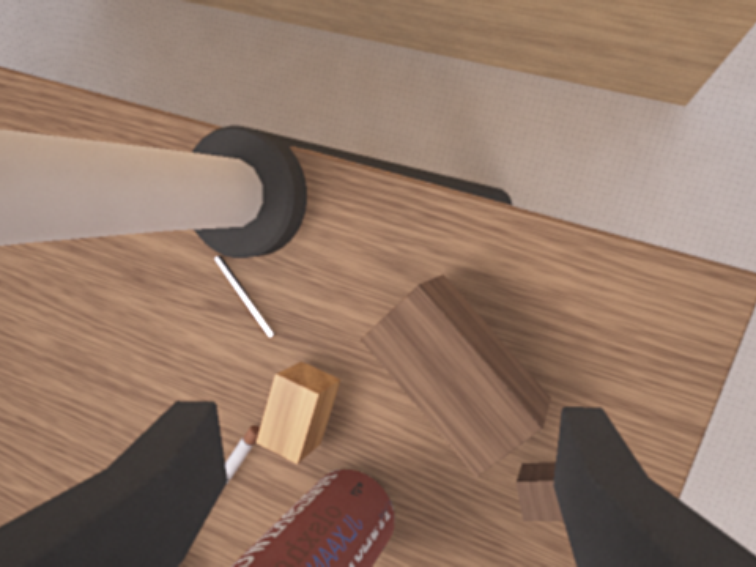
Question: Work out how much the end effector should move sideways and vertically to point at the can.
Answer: 5.6 cm left, 17.2 cm down

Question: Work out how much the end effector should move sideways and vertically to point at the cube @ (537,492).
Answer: 6.9 cm right, 15.5 cm down

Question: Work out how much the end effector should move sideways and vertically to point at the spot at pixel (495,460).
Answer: 4.1 cm right, 12.2 cm down

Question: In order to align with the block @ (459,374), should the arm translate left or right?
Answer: Right

